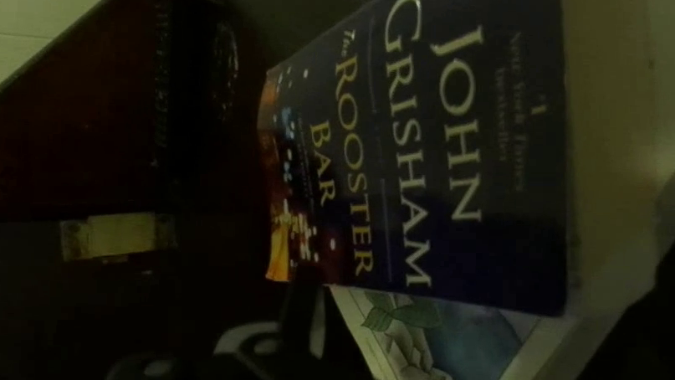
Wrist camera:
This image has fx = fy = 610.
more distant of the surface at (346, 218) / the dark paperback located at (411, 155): the surface at (346, 218)
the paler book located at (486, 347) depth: 208 mm
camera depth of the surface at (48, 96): 566 mm
